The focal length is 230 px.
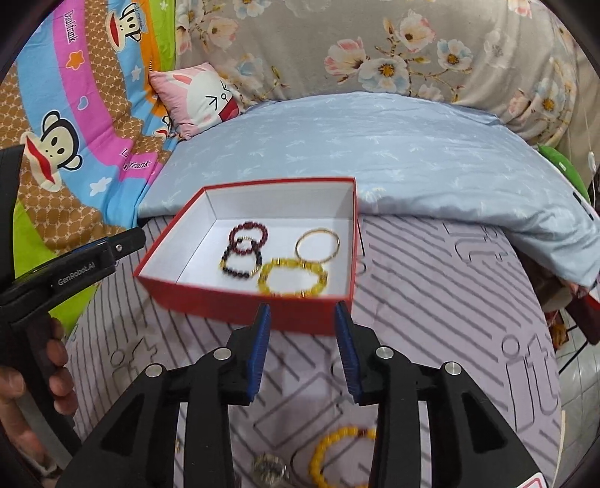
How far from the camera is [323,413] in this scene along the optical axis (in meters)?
0.153

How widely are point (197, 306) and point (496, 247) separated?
39.0cm

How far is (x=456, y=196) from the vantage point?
28.2cm

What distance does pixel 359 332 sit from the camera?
3.64 inches

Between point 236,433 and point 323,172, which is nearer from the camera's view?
point 236,433

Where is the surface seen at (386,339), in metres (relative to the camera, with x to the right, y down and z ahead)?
(0.077, 0.079, 0.191)

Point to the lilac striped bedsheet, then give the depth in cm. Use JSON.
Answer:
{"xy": [431, 300], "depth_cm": 21.0}

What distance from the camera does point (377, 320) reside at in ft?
0.681

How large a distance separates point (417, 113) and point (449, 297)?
0.726 m

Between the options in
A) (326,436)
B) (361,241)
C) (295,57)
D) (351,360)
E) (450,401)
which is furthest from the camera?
(295,57)

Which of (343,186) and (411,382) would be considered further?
(343,186)

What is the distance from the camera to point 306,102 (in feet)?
2.702

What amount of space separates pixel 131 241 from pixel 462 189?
0.428m

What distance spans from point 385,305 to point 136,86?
935 mm

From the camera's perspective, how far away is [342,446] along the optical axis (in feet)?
0.429

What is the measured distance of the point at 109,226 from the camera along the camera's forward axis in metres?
0.375

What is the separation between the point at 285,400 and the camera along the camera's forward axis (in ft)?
0.542

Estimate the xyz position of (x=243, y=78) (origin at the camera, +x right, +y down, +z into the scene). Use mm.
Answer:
(-266, -796, 819)
